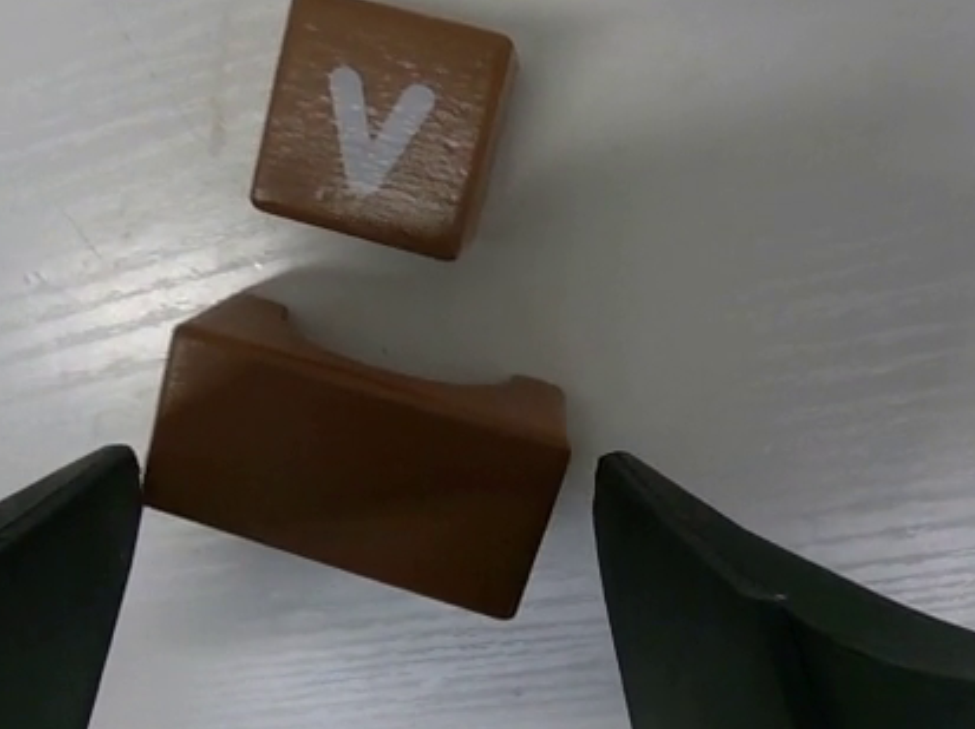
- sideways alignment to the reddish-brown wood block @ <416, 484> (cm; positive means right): +0.8
